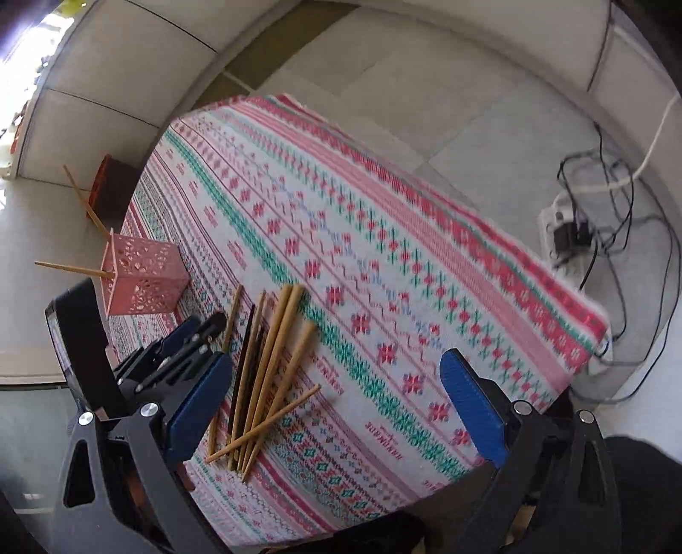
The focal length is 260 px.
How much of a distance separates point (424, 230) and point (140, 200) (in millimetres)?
496

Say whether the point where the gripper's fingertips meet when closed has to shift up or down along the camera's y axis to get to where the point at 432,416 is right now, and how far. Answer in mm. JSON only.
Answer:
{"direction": "down", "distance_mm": 59}

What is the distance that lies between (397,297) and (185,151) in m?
0.390

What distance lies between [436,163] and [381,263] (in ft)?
1.135

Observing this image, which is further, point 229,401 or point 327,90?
point 327,90

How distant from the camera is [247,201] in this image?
250 millimetres

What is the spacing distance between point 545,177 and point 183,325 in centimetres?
57.3

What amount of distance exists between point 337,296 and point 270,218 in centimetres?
9.9

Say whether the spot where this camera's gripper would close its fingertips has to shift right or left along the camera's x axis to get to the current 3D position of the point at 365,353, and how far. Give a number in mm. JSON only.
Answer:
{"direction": "right", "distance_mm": 20}

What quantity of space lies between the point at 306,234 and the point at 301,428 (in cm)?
17.1

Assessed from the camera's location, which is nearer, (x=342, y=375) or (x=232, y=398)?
(x=342, y=375)

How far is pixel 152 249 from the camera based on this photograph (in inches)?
10.42

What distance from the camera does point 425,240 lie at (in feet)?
0.558

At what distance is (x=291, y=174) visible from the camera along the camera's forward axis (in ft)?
0.740

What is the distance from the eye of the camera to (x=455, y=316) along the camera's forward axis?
0.519 ft

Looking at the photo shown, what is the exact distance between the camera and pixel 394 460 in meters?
0.169

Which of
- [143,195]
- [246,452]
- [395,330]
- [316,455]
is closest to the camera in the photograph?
[395,330]

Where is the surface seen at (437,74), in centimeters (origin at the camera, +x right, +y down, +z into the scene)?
(22.1, -45.5, 41.3)

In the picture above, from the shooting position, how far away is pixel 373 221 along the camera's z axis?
0.614 feet

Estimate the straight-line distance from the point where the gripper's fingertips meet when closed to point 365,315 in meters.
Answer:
0.064

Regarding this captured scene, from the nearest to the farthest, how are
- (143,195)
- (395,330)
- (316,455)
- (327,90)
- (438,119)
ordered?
(395,330) < (316,455) < (143,195) < (438,119) < (327,90)

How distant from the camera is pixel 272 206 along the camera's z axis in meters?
0.233

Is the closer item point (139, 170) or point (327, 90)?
point (327, 90)

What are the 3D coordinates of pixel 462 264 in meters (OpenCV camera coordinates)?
(0.082, -0.011, 0.158)

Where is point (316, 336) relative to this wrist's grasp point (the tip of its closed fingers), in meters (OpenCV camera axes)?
(-0.017, 0.007, 0.077)

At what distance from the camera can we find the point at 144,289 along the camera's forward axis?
242mm

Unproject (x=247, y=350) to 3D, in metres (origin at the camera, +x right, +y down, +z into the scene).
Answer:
(-0.083, 0.064, 0.231)
